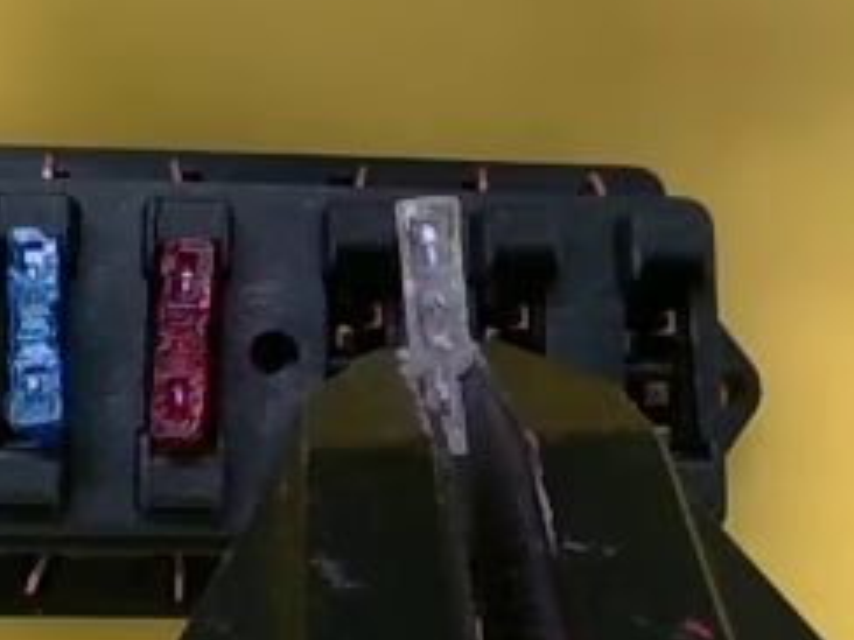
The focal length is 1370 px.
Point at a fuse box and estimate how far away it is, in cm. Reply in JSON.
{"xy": [29, 375], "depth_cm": 11.9}
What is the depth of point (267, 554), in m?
0.07
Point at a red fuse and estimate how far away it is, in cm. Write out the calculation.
Location: (187, 260)
Edge pixels: (179, 452), (185, 239)
Size in the image = sqrt((185 - 179)**2 + (452 - 239)**2) = 213 px
Physical size ~ 2.0 cm
Depth = focal length * physical size / size in the image = 1370 * 2.0 / 213 = 12.9 cm
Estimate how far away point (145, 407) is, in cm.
12.6
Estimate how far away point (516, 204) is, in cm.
13.4
